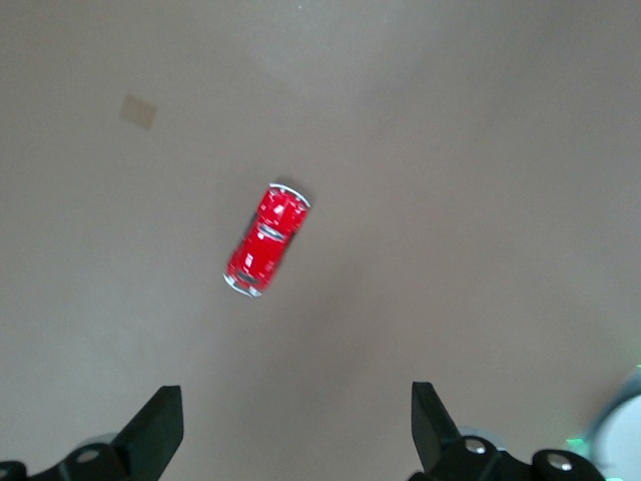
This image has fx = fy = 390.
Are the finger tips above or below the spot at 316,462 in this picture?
above
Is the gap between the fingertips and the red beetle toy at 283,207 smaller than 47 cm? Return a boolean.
true
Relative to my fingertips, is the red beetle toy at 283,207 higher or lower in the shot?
higher
